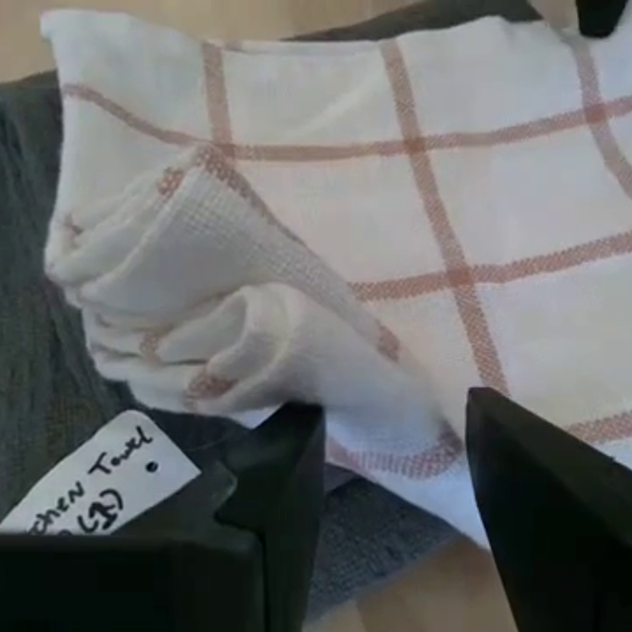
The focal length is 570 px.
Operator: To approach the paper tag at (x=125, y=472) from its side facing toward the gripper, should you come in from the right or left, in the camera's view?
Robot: Right.
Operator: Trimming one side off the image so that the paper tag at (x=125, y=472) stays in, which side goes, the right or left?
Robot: Right.
